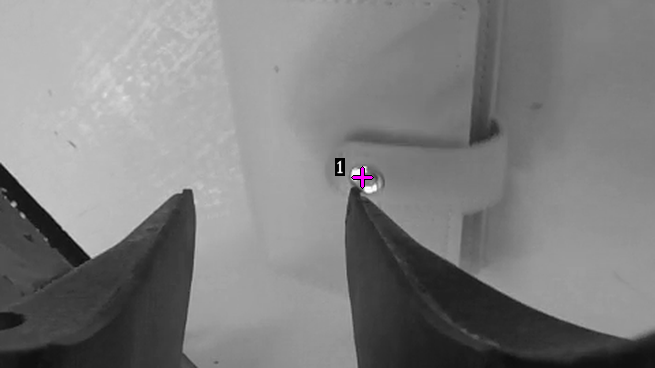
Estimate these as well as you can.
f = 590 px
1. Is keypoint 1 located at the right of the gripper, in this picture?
Yes.
